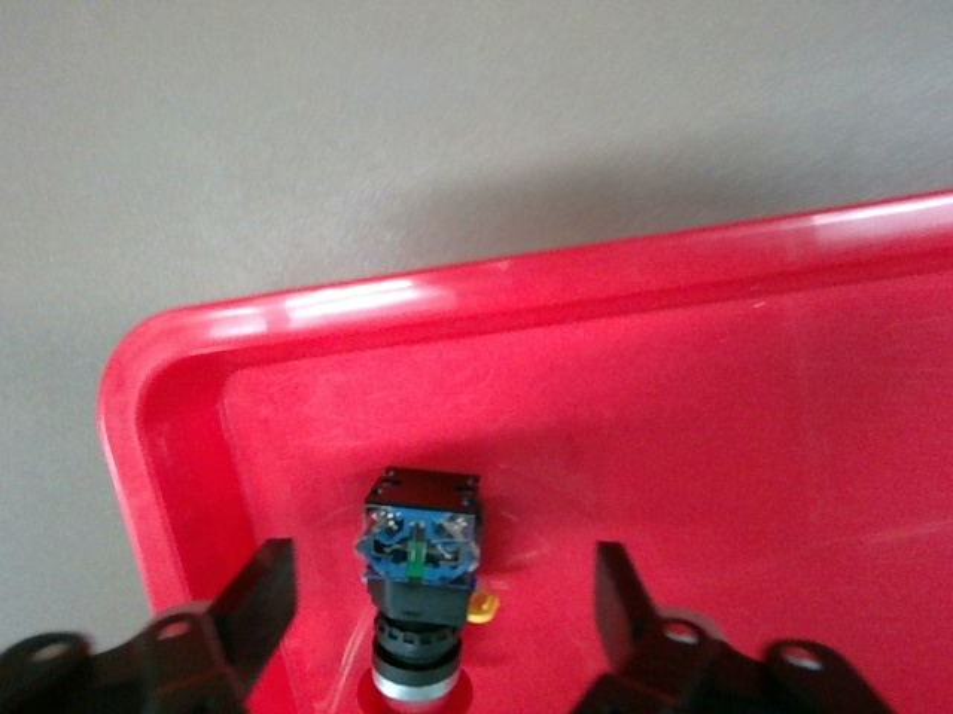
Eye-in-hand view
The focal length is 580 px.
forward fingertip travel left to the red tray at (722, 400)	0.022 m
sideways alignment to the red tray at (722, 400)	right by 0.087 m
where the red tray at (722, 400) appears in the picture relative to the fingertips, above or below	above
